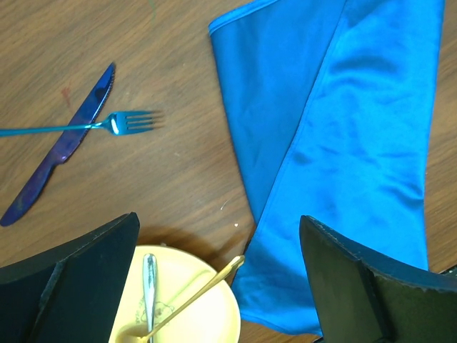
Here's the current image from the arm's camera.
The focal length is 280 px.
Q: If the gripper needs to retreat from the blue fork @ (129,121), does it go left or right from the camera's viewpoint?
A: right
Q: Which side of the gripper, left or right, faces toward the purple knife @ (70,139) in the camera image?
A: left
